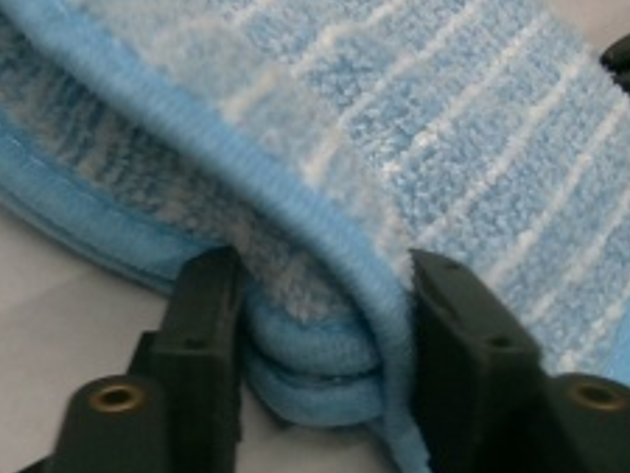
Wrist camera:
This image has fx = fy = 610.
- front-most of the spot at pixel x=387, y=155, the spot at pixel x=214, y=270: the spot at pixel x=214, y=270
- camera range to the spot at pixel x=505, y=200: 12.8 cm
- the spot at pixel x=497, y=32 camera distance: 14.3 cm
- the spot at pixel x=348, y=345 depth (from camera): 8.6 cm
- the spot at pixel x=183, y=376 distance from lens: 6.7 cm
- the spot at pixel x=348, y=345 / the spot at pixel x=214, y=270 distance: 2.2 cm
